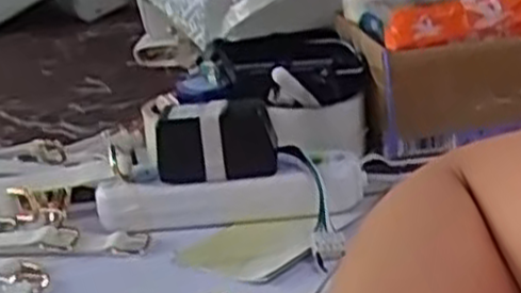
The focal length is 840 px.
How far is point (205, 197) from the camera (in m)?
0.543
